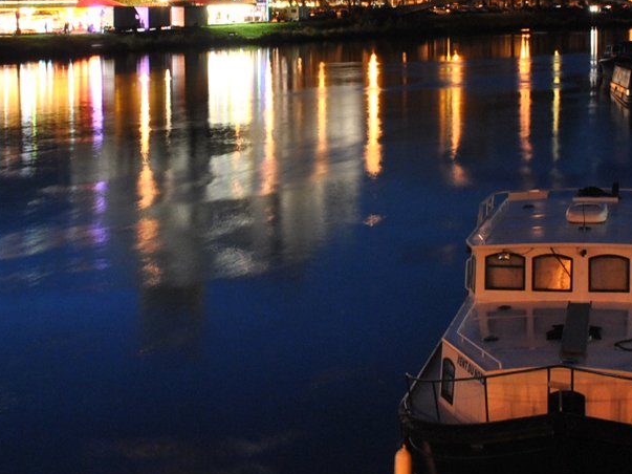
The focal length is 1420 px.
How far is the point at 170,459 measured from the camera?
14.1 metres

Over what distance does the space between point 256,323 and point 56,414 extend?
4157 millimetres

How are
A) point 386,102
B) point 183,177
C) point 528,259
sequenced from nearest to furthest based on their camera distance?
point 528,259, point 183,177, point 386,102

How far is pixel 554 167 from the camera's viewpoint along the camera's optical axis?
3429cm

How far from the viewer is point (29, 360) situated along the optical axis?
17.6 m

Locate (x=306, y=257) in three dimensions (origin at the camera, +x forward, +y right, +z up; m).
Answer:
(23.41, -0.15, -0.33)

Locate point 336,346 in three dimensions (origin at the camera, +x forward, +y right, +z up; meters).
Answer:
(17.80, 0.27, -1.35)

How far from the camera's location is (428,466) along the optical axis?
466 inches

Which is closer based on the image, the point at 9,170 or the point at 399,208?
the point at 399,208

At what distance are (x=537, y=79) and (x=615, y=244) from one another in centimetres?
5185

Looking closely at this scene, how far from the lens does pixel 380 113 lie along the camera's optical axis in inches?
1863

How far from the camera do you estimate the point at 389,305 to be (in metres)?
19.8

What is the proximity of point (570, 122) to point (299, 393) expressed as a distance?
30.7 m

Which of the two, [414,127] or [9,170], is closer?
[9,170]

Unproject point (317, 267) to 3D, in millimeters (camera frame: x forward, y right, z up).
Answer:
(22524, 21, -478)

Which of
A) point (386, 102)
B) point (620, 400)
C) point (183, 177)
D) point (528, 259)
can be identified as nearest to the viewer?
point (620, 400)

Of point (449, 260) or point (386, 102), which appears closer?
point (449, 260)

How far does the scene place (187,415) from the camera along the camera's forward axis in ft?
50.6

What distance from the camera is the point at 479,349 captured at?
38.9 feet

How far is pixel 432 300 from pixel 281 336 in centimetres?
270

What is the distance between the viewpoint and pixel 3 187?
31.8m

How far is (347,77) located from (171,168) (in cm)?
3124

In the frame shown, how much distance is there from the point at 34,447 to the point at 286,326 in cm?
503
